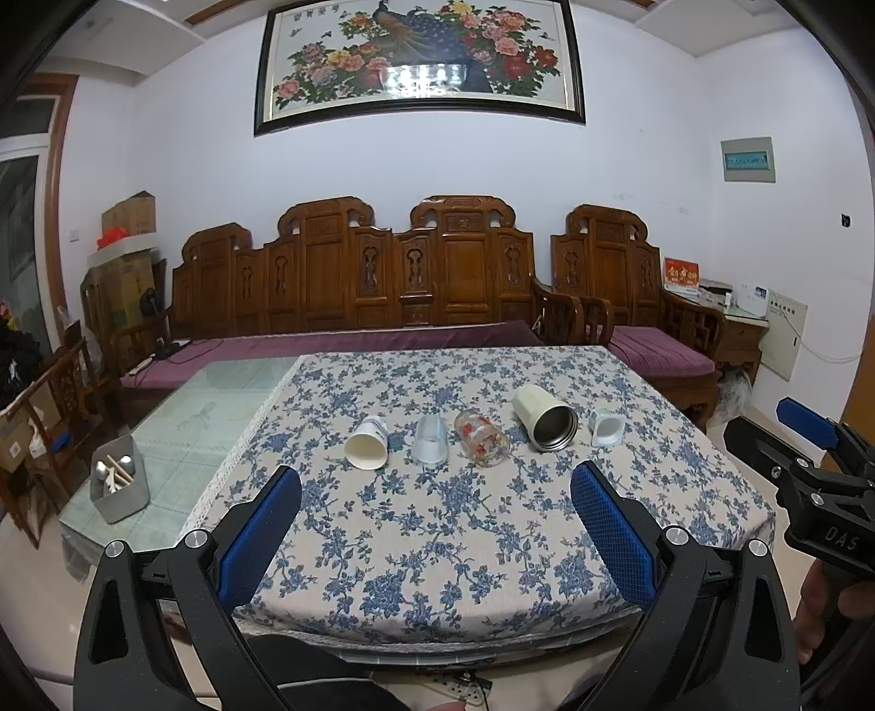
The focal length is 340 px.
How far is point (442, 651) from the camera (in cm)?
32.6
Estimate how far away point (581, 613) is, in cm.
30.8
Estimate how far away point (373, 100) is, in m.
1.288
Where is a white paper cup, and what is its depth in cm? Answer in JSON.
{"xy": [366, 450], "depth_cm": 52.4}
